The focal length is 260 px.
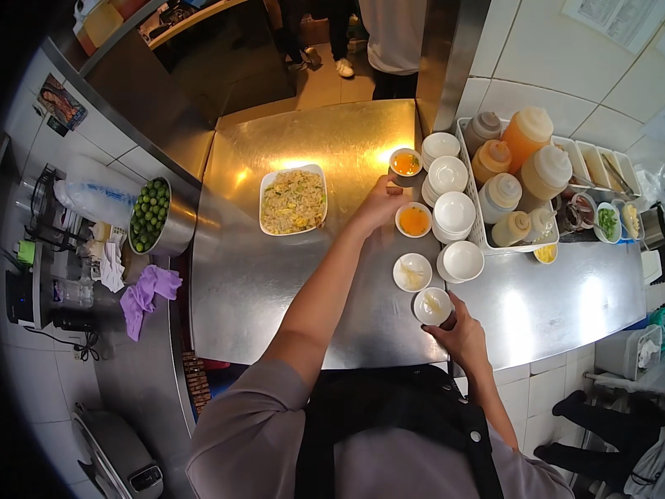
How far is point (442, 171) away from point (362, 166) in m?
0.19

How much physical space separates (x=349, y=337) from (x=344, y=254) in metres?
0.20

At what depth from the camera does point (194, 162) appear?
611mm

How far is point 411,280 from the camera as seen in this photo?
0.47 meters

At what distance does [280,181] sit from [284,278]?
0.671ft

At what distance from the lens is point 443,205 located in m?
0.40

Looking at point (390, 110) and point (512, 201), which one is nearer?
point (512, 201)

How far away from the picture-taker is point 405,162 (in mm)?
515

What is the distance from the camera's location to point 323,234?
54.5 centimetres

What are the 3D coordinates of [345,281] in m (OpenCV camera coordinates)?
(0.021, 0.052, 0.413)

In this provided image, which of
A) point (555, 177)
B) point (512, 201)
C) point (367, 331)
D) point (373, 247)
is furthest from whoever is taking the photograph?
point (373, 247)

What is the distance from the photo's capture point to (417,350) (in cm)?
44.8

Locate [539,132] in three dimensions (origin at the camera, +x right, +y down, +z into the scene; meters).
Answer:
(0.310, -0.186, 0.268)

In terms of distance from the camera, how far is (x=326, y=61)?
6.141 feet

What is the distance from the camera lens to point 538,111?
25.4 centimetres

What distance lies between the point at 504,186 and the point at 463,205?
0.09m

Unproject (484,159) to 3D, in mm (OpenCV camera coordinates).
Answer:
(245, -151, 349)

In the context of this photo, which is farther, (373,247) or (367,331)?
(373,247)

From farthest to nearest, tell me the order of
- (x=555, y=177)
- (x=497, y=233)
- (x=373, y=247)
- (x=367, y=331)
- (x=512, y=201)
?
(x=373, y=247), (x=367, y=331), (x=497, y=233), (x=512, y=201), (x=555, y=177)

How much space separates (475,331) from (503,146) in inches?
12.41

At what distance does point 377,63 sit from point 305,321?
102.9 cm

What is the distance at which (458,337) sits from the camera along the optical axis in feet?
1.21

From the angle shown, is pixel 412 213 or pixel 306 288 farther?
pixel 412 213
